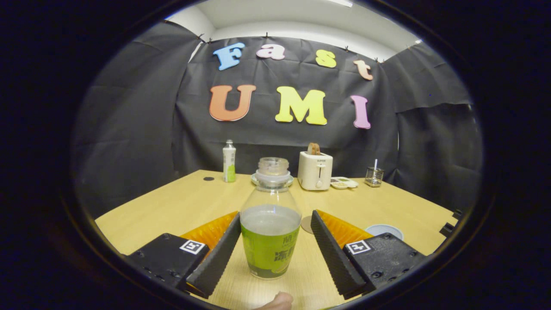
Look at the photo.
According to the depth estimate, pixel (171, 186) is 423 mm from the camera.
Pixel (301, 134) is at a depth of 852 mm.
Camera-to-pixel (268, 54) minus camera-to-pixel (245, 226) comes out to 679 mm.
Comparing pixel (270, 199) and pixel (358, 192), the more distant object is pixel (358, 192).
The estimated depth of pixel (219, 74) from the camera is 772 mm.
